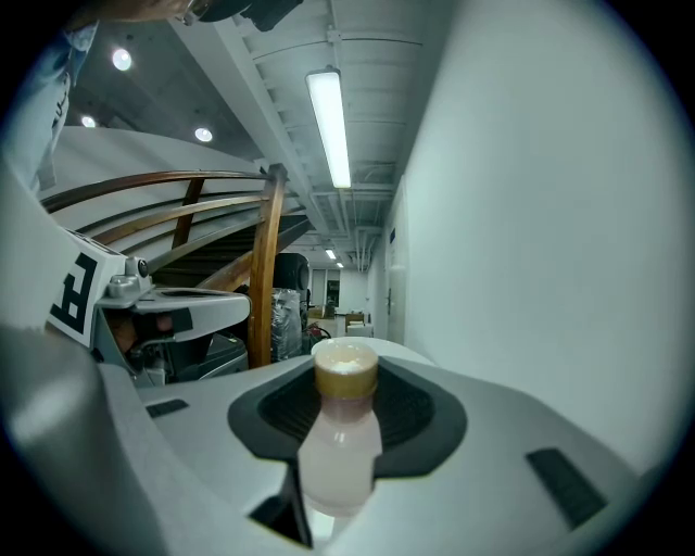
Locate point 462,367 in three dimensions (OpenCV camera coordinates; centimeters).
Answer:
(39.3, 31.7, 46.0)

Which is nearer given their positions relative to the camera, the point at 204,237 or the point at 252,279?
the point at 204,237

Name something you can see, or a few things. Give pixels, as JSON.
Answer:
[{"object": "bottle", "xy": [339, 446]}]

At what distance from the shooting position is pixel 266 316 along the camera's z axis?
1.24m

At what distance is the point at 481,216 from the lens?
40.3cm

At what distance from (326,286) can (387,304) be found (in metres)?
2.65

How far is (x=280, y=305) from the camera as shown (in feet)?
5.29

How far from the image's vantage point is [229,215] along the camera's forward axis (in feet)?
7.02

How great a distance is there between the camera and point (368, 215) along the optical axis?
246.9 centimetres

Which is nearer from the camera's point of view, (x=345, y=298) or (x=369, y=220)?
(x=369, y=220)

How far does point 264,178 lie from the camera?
1.17 meters

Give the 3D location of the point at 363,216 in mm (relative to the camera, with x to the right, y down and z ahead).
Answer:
(229, -949, 2510)

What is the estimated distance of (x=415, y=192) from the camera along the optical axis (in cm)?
98.7

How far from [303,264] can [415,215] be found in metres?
1.99

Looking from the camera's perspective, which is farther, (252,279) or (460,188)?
(252,279)

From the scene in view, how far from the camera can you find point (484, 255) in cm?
40.0

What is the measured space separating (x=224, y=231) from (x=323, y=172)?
1.37 m

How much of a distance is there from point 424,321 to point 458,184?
0.70 m
